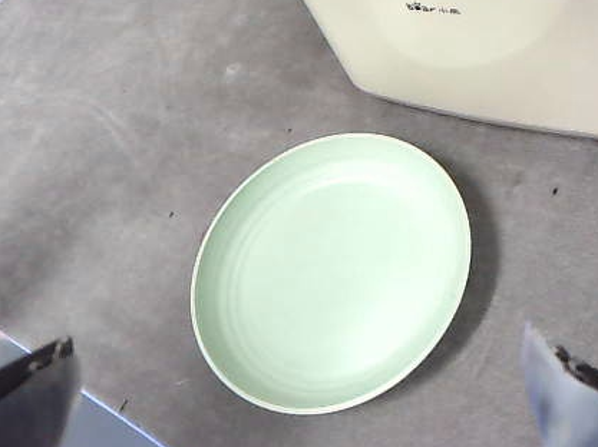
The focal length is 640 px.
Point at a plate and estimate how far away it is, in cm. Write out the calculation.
Position in the image: (331, 267)
Edges: (222, 381), (439, 165)
Size in the image = √((439 - 222)² + (381 - 165)²) = 306 px
Real size ≈ 19.8 cm
Distance from the camera = focal length · real size / size in the image = 640 · 19.8 / 306 = 41.4 cm
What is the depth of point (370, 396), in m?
0.36
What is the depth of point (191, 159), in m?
0.56
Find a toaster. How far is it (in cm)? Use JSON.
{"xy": [577, 10], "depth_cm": 30.5}
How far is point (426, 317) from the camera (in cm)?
38.2
